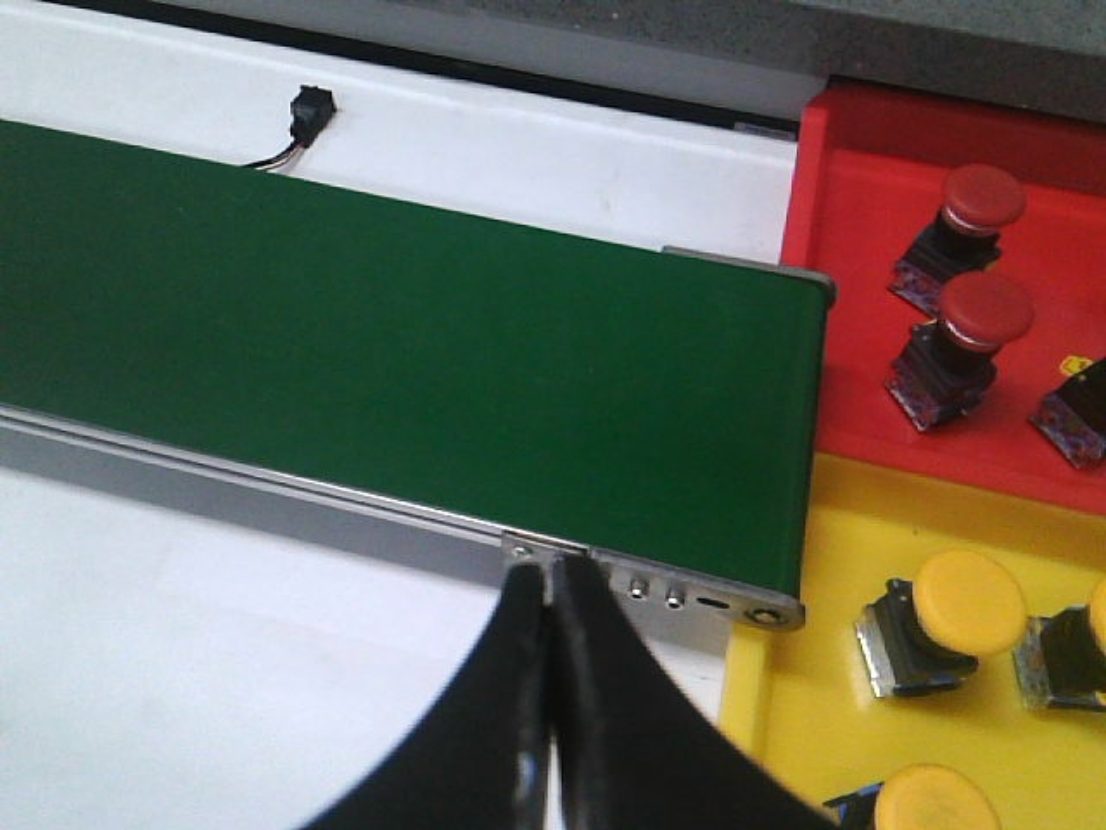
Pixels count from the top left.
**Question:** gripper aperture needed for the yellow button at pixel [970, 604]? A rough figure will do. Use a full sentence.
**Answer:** The yellow button at pixel [970, 604] measures 4cm across.

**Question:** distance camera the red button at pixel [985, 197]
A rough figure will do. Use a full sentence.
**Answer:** In camera coordinates, the red button at pixel [985, 197] has a depth of 40cm.

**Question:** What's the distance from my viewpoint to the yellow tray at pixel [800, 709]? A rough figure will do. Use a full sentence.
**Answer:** The distance between the lens and the yellow tray at pixel [800, 709] is 35cm.

